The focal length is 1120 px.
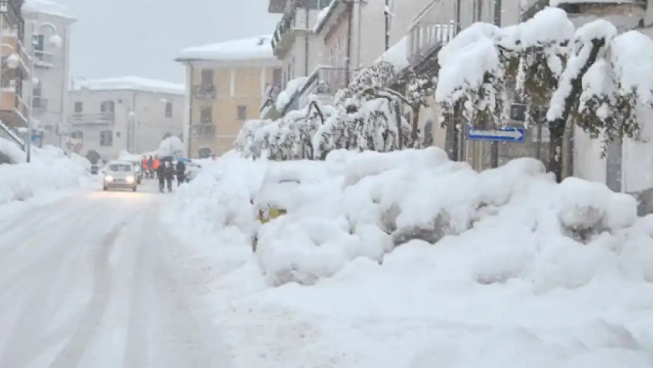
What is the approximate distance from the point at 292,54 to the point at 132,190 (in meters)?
20.3

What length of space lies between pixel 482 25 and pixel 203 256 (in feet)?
21.8

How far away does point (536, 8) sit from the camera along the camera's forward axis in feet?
67.8

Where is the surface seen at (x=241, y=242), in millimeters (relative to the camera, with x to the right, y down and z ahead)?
(-1461, 1001, 19069)

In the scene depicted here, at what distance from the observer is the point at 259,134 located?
3911 cm

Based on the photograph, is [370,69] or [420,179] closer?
[420,179]

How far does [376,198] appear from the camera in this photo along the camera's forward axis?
45.3 ft

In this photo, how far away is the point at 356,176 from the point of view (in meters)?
15.4

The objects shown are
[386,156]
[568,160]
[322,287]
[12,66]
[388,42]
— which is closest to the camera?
[322,287]

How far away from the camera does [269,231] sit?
14322 millimetres

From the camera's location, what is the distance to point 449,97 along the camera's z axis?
42.0 ft

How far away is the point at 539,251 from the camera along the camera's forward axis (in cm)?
1174

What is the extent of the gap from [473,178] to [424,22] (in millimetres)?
17041

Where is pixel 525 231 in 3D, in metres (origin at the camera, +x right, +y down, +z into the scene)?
(2.15, 0.51, 12.24)

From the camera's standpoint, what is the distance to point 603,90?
12.3 m

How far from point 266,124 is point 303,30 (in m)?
21.4

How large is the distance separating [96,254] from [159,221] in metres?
9.70

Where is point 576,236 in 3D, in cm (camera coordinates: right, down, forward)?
(262, 56, 1190)

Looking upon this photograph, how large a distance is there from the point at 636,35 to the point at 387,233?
353 centimetres

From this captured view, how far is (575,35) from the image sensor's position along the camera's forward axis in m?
12.7

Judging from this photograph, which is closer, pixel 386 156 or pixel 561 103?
pixel 561 103

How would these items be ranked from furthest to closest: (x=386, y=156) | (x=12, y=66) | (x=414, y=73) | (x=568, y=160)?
(x=12, y=66) → (x=414, y=73) → (x=568, y=160) → (x=386, y=156)

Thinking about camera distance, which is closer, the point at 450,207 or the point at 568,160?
the point at 450,207
